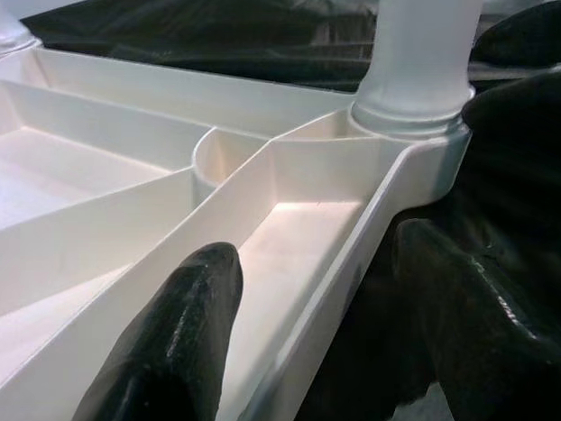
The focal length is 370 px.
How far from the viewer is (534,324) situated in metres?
0.059

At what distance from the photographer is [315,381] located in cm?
12.2

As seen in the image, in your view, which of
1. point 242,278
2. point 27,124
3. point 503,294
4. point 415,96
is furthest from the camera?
point 27,124

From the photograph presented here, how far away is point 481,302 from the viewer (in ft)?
0.217

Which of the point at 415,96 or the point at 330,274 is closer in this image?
the point at 330,274

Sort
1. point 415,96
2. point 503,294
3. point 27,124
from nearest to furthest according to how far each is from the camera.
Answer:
point 503,294 < point 415,96 < point 27,124

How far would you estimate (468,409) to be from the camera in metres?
0.067

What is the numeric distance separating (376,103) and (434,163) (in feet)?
0.139

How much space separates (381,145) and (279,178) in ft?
0.180

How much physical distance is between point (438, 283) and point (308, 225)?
4.46 inches

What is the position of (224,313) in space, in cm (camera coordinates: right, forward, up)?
(-1.2, 8.2, -2.3)

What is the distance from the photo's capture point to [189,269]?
7.7 centimetres

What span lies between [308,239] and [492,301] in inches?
4.71

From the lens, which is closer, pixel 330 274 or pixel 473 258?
pixel 473 258

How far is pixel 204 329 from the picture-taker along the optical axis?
0.222ft

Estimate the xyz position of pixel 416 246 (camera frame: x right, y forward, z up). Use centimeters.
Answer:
(3.3, 9.0, -0.9)

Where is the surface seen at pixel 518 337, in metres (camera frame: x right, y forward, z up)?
(0.038, 0.058, -0.020)

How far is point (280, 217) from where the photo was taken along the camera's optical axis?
0.196 metres

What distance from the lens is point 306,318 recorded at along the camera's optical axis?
0.330 ft

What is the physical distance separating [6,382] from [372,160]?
0.536 feet

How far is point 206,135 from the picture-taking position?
0.199 m

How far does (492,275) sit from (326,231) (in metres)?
0.116

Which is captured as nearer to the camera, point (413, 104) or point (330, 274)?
point (330, 274)
